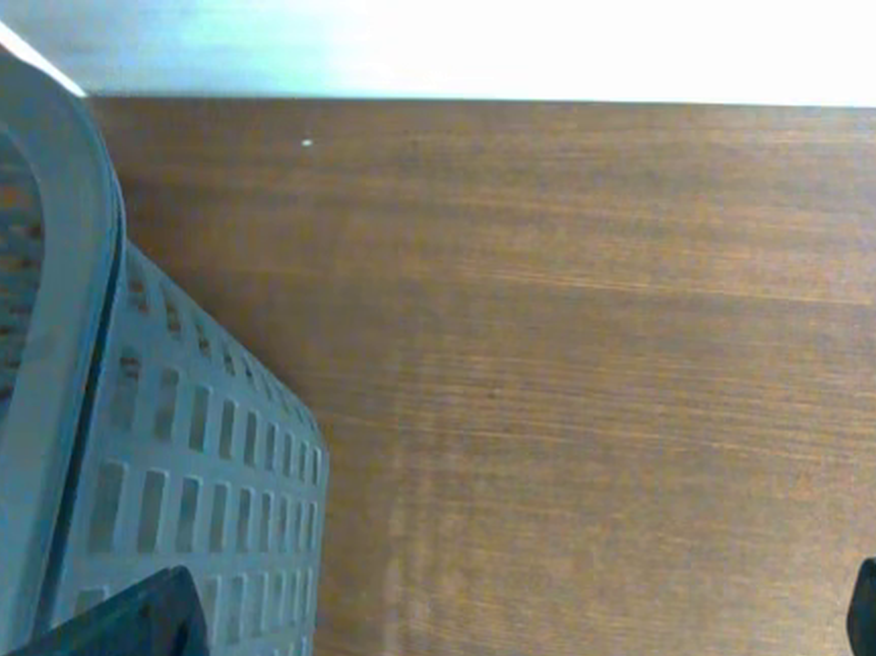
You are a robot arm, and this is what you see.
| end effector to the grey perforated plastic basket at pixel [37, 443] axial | 64 mm. |
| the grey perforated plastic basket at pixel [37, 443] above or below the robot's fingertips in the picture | Above. |
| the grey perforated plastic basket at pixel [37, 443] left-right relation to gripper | Left. |
